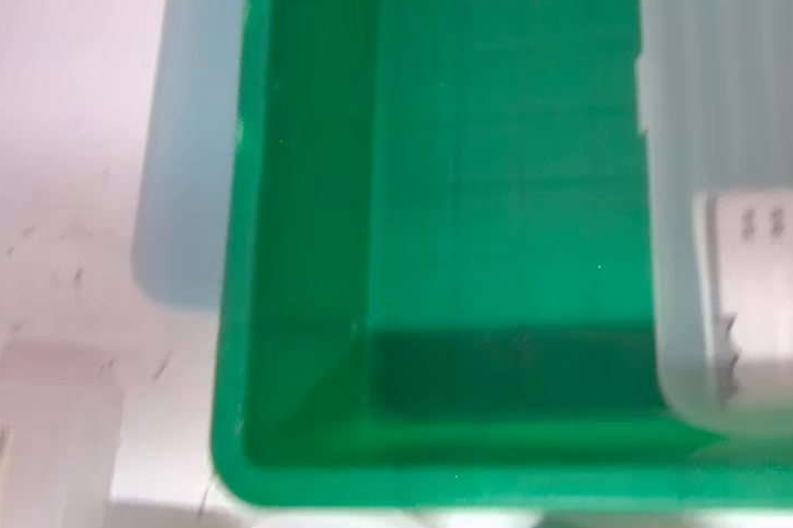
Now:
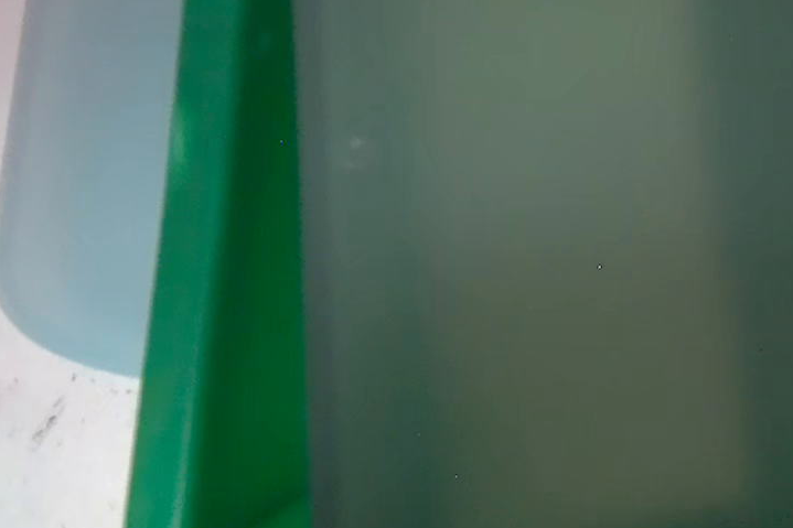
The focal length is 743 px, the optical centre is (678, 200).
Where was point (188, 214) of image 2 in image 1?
[245, 176]
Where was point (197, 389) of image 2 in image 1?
[253, 258]
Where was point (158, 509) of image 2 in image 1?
[236, 320]
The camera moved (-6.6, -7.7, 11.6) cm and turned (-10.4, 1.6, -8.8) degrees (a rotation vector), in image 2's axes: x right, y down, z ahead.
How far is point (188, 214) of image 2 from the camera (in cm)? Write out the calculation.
Same point in image 1: (245, 176)
Lens distortion: small
With the camera's turn undone = (245, 176) rotated by (10.4, -1.6, 8.8) degrees = (222, -34)
Parallax in y = -34 - 214 = -248 px
Pixels from centre = -34 - 200 = -234 px
Depth = (focal length * move down - pixels from centre * move ahead) / parallax = (743 * (-7.7) - (-234) * 11.6) / (-248) = (-5721.1 - (-2714.4)) / (-248) = -3006.7 / (-248) = 12.1 cm
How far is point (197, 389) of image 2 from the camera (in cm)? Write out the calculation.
Same point in image 1: (253, 258)
Lens distortion: small, but non-square pixels can throw off triangulation
Depth ~ 12.1 cm
